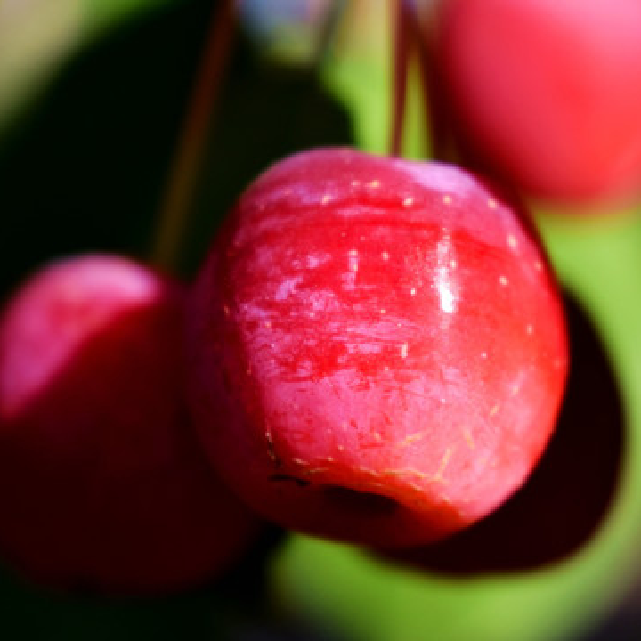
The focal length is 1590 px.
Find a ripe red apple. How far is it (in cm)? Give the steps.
Pixel: (374, 349)
Edges: (339, 150), (410, 542)
Span in pixels = sqrt((410 - 339)^2 + (542 - 150)^2) = 398 px
Physical span: about 2.8 cm
Depth = focal length * physical span / span in pixels = 1590 * 2.8 / 398 = 11.2 cm
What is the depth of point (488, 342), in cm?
11.2
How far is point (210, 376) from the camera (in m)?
0.113
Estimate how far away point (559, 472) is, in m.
0.145
